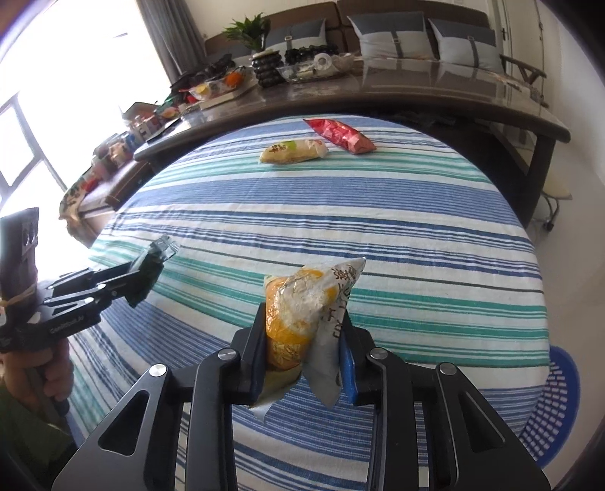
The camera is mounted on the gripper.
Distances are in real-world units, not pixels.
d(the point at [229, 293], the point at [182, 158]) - 41.7 cm.
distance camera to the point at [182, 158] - 45.6 cm.
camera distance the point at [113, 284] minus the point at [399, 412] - 10.5 cm.
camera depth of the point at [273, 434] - 11.1 cm.
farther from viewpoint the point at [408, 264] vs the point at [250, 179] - The point at [250, 179].
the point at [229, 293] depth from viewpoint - 18.9 cm.
